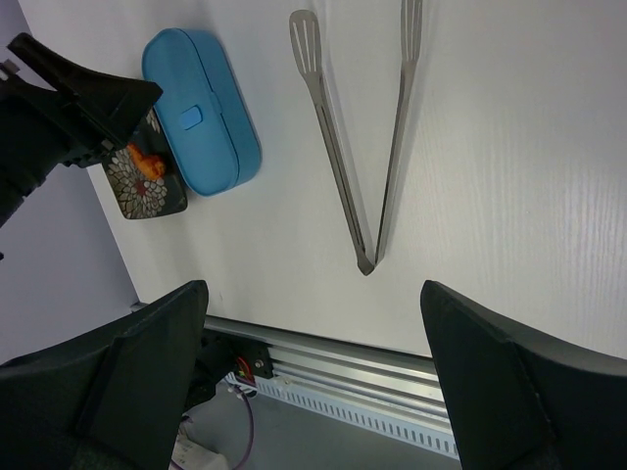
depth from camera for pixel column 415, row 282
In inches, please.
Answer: I'd estimate 16.5 inches.
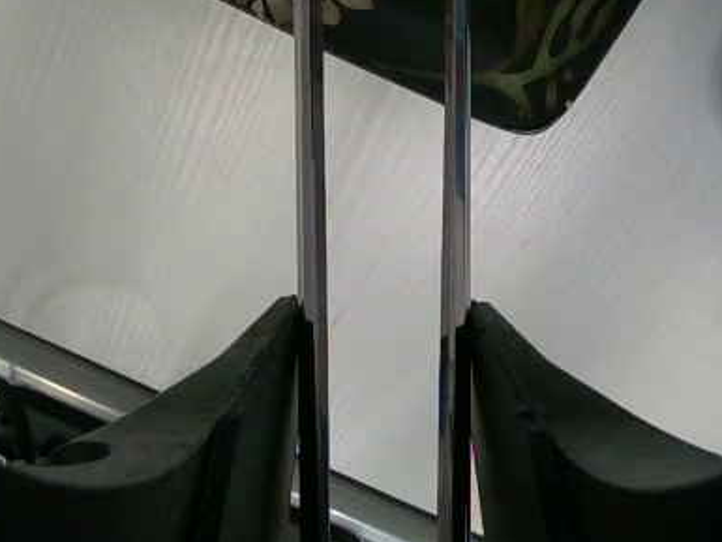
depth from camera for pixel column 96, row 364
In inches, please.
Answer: I'd estimate 14.2 inches.
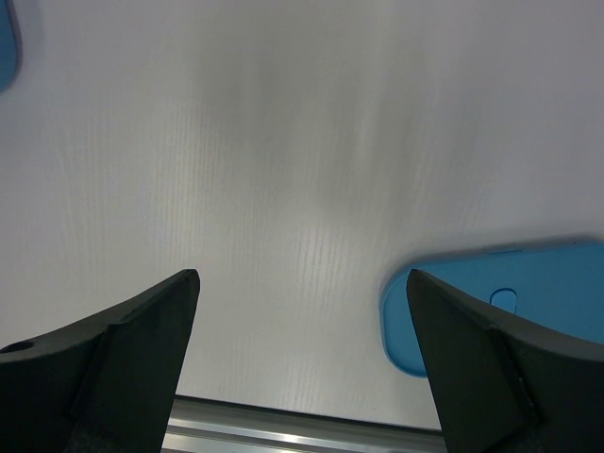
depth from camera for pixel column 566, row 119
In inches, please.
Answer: I'd estimate 9.5 inches.
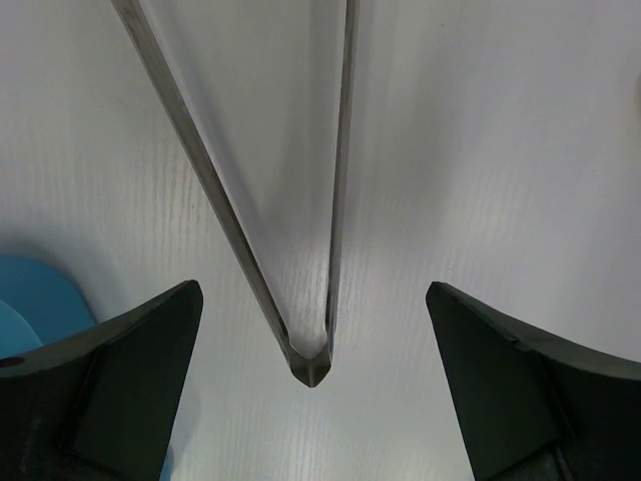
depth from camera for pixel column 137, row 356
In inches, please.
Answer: I'd estimate 3.8 inches.
